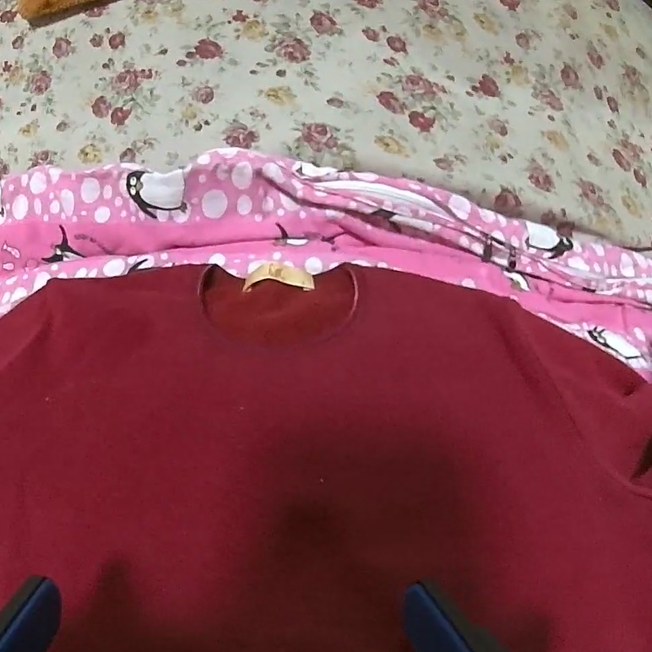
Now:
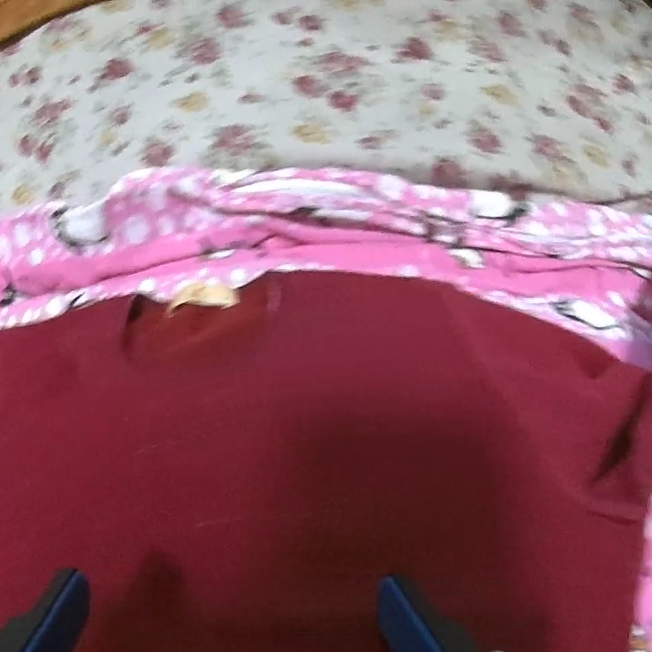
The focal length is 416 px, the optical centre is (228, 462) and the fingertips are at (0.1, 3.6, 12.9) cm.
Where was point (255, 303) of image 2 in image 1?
[332, 291]
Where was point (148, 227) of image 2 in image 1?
[227, 204]
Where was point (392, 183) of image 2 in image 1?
[461, 203]
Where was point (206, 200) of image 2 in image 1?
[289, 187]
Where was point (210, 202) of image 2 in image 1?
[292, 190]
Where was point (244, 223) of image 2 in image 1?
[321, 216]
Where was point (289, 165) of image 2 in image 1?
[369, 170]
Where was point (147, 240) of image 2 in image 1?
[223, 215]
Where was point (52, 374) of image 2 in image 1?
[121, 329]
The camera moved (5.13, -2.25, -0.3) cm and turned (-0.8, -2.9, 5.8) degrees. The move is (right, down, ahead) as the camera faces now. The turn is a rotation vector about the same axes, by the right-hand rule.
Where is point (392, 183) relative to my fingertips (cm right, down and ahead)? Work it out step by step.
Match in image 1: (461, 203)
Lens distortion: too large to triangulate
Depth ~ 22.0 cm
Right of the camera ~ 11.2 cm
Down from the camera ~ -19.0 cm
Offset = (right, down, depth) - fingertips = (11.2, -19.0, 22.0) - (0.1, 3.6, 12.9) = (11.1, -22.6, 9.1) cm
If I closed now, would that point be between the fingertips? no
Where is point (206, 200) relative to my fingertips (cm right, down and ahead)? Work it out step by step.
Match in image 1: (289, 187)
Lens distortion: too large to triangulate
Depth ~ 25.4 cm
Right of the camera ~ -1.6 cm
Down from the camera ~ -18.7 cm
Offset = (right, down, depth) - fingertips = (-1.6, -18.7, 25.4) - (0.1, 3.6, 12.9) = (-1.7, -22.3, 12.5) cm
If I closed now, would that point be between the fingertips? no
